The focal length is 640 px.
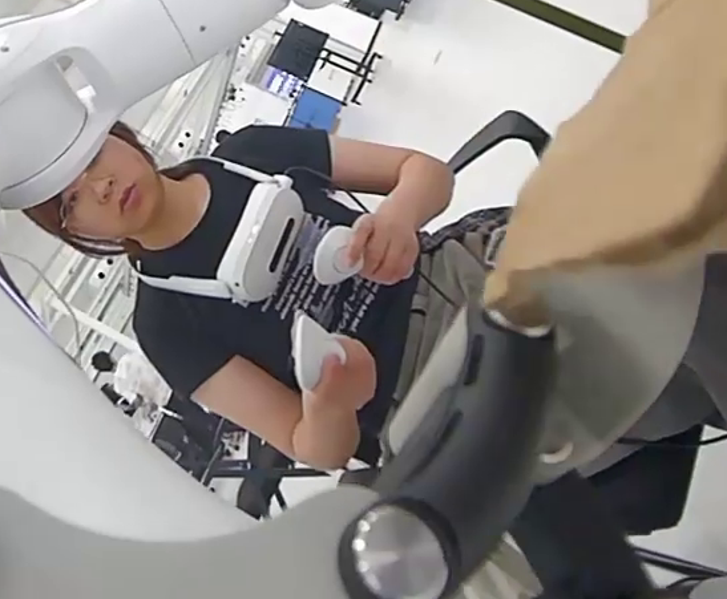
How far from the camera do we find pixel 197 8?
40.3 cm

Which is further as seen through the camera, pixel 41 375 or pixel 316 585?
pixel 41 375

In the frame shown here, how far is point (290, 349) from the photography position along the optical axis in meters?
0.880

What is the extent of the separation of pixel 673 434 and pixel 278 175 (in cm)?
50.4

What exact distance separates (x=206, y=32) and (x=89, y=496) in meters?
0.302

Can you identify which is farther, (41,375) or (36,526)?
(41,375)

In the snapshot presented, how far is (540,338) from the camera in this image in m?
0.088

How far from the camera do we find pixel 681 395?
0.664 metres

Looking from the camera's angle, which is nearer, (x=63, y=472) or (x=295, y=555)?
(x=295, y=555)

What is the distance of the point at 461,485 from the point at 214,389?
83.2 centimetres

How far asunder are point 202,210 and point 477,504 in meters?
0.818

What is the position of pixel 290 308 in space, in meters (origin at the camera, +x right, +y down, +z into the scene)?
(-0.097, 0.013, 0.868)

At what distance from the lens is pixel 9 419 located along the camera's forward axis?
0.323 m

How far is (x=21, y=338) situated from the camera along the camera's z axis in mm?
339

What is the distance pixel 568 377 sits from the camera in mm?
95

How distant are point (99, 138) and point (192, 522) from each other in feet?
0.880

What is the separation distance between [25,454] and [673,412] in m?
0.570

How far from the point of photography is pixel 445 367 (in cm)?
9.1

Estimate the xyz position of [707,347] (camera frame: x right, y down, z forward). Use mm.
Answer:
(272, 33, 607)

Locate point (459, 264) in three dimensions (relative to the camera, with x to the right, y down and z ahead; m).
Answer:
(0.109, -0.043, 0.813)

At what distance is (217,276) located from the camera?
0.864 meters
